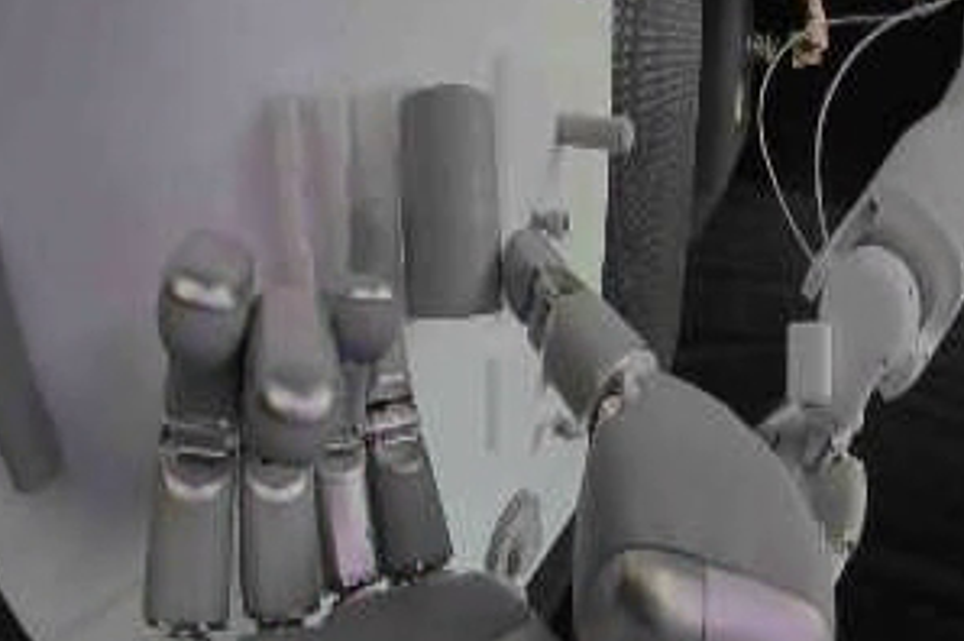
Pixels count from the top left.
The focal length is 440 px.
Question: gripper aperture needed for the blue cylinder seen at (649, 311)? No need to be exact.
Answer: not in the image

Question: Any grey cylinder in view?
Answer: yes

